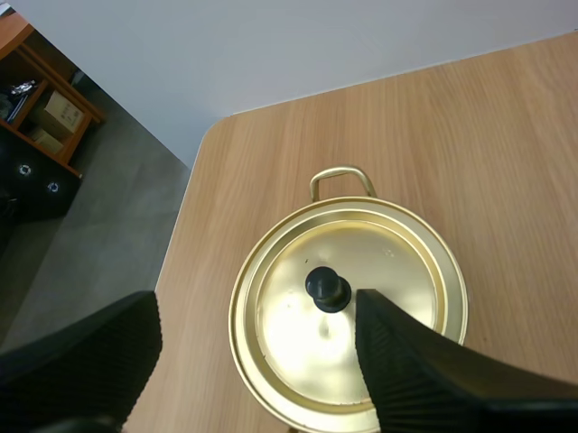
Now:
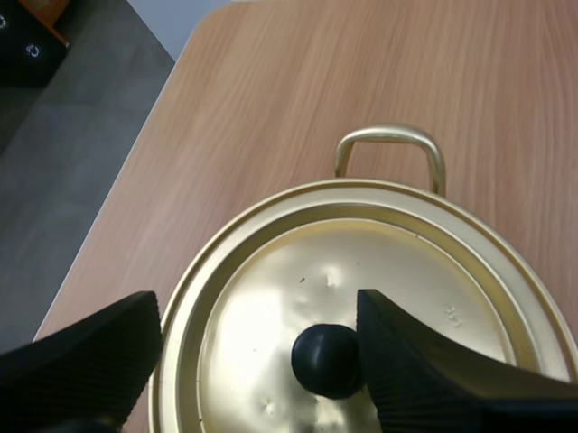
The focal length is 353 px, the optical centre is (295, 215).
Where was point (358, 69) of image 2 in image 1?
[320, 140]
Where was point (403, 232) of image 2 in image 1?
[358, 222]
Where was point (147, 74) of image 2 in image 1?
[153, 184]
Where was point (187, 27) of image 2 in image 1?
[194, 140]
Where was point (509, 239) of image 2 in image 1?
[437, 220]
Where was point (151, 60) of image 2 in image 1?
[154, 173]
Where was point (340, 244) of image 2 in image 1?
[324, 237]
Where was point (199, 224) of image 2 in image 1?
[234, 266]
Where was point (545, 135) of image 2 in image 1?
[444, 153]
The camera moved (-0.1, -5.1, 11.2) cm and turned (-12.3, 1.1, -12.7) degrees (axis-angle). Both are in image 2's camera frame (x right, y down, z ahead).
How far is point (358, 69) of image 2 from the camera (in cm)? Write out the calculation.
Match in image 1: (320, 140)
Lens distortion: small
Without the rotation = (320, 140) rotated by (12.3, -1.1, 12.7) degrees = (340, 64)
Parallax in x = 340 - 358 = -18 px
Pixels from centre = 340 - 295 = 45 px
Depth = (focal length · move right - pixels from centre · move ahead) / parallax = (353 · (-0.1) - 45 · 11.2) / (-18) = (-35.3 - 504) / (-18) = -539.3 / (-18) = 30.0 cm
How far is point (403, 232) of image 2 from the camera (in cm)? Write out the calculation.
Match in image 1: (358, 222)
Lens distortion: small
Without the rotation = (358, 222) rotated by (12.3, -1.1, 12.7) degrees = (357, 159)
Parallax in y = 159 - 232 = -73 px
Pixels from centre = 159 - 215 = -56 px
Depth = (focal length · move down - pixels from centre · move ahead) / parallax = (353 · (-5.1) - (-56) · 11.2) / (-73) = (-1800.3 - (-627.2)) / (-73) = -1173.1 / (-73) = 16.1 cm
